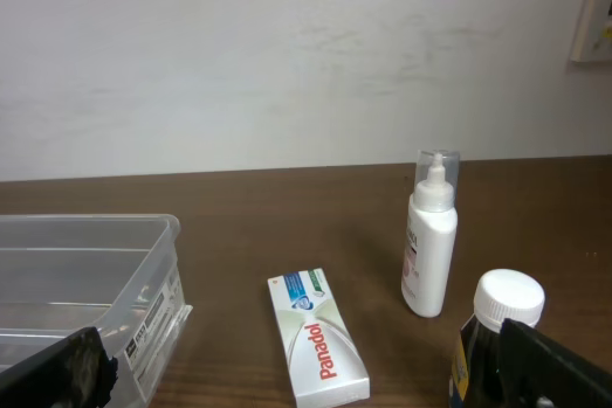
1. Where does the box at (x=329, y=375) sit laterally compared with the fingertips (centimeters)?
2.9cm right
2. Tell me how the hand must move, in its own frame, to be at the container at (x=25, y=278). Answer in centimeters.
25.2cm left / 14.0cm down / 22.7cm forward
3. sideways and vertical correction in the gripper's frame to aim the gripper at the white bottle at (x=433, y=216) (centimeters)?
10.8cm right / 5.1cm down
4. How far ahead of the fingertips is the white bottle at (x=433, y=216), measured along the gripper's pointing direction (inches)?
7.2in
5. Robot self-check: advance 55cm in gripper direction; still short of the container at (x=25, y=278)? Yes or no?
No
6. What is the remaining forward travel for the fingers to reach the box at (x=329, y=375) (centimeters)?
11.4cm
